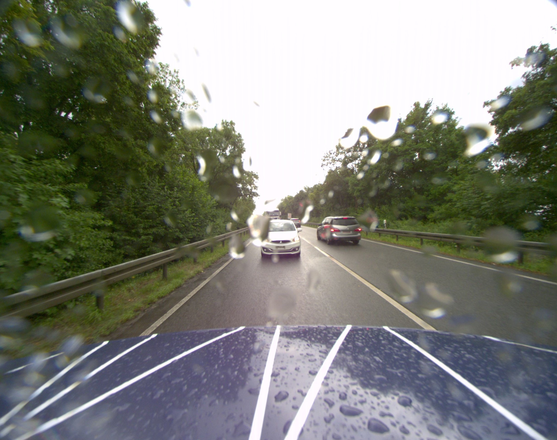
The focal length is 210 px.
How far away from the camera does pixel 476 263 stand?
267 inches

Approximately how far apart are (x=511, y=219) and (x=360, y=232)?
630cm

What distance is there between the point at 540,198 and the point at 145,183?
585 inches

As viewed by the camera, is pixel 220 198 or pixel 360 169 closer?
pixel 360 169

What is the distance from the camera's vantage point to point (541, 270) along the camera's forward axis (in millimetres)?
5677

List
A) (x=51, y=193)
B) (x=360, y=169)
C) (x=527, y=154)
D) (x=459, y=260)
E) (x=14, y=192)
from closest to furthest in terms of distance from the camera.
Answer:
(x=14, y=192) → (x=51, y=193) → (x=459, y=260) → (x=527, y=154) → (x=360, y=169)

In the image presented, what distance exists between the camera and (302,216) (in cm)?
5922

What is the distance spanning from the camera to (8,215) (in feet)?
12.0

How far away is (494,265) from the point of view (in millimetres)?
6310

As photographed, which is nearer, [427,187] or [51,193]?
[51,193]

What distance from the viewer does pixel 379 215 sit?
790 inches

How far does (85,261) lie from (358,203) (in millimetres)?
34360

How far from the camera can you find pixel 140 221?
25.3ft

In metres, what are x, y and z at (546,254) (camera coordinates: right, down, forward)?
(6.83, 0.88, 5.23)

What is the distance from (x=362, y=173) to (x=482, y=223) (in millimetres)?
13419

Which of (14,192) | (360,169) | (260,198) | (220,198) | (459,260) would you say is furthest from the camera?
(260,198)

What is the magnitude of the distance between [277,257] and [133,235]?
5330 mm

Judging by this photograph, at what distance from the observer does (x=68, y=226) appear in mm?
4062

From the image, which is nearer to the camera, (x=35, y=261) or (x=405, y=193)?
(x=35, y=261)

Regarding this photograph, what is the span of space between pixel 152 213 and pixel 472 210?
1429cm

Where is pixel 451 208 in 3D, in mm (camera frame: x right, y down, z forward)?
(11569, -759, 13827)

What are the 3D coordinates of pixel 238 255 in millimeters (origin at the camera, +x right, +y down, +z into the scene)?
(-1861, 1652, 9623)

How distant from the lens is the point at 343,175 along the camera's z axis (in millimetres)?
33115
